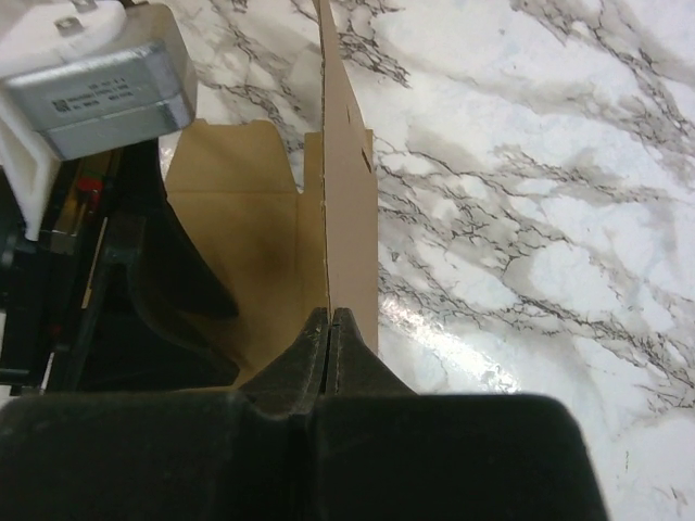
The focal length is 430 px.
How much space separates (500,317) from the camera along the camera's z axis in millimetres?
280

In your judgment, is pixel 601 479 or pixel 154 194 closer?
pixel 154 194

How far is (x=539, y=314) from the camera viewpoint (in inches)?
11.09

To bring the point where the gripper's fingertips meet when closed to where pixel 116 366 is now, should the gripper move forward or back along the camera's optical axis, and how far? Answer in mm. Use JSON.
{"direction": "forward", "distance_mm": 24}

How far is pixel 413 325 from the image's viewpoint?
275 mm

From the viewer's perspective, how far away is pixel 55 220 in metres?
0.131

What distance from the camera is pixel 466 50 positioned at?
29.8 cm

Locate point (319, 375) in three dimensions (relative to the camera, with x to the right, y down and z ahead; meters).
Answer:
(-0.006, 0.023, 0.089)

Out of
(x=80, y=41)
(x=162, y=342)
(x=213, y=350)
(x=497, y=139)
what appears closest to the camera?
(x=80, y=41)

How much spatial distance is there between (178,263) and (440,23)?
0.790ft

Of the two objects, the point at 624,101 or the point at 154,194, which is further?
the point at 624,101

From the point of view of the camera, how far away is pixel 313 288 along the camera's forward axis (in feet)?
0.887

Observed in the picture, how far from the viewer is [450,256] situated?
0.281 meters

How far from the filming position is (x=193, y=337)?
192mm

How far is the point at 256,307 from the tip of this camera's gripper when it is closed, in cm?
13.0

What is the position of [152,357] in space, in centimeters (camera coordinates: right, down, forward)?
(-8.4, 4.0, 18.0)

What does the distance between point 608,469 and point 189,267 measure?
0.290 meters

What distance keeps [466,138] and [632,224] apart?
13.0 cm

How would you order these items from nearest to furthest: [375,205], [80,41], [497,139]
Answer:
[80,41] < [375,205] < [497,139]

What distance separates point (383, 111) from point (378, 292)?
4.83 inches

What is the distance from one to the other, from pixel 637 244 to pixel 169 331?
30.0cm

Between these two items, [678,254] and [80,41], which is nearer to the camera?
[80,41]

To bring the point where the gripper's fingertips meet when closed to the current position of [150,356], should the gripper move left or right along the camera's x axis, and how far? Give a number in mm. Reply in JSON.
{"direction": "left", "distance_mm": 79}

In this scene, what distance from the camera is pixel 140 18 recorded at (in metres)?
0.109

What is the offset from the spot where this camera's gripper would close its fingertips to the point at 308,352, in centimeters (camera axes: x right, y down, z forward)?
(-0.4, 0.2, -4.7)

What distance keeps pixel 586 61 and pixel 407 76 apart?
0.132m

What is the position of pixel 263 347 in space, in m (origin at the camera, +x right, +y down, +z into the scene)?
(-0.054, 0.053, 0.265)
